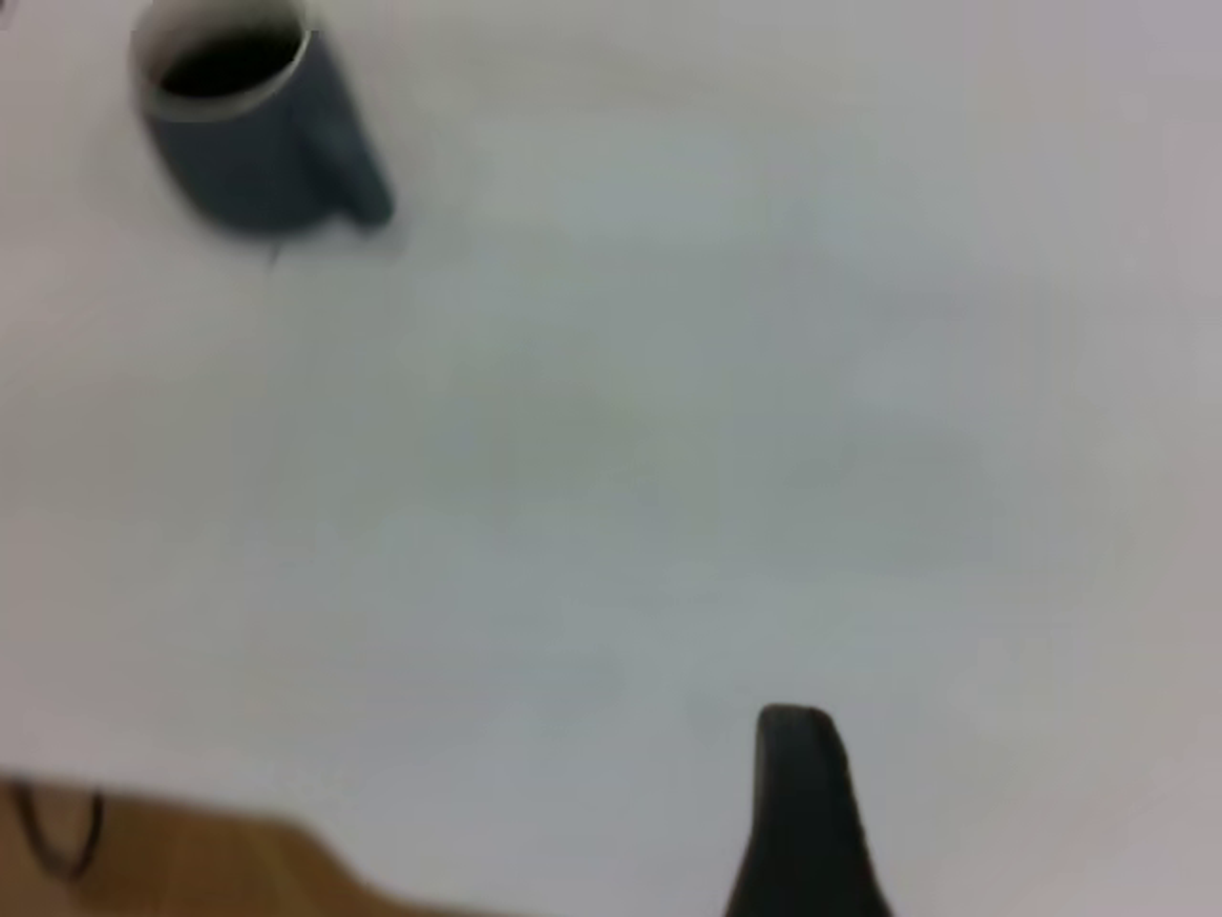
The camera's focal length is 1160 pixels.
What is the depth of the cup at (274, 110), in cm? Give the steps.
Real size ≈ 8.3 cm
Opposite edges: (162, 156), (343, 82)
Size in the image = √((343 - 162)² + (156 - 82)²) = 196 px
Distance from the camera = focal length × real size / size in the image = 1160 × 8.3 / 196 = 49.1 cm
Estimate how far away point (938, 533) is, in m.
0.491
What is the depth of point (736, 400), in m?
0.516
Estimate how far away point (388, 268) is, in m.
0.544
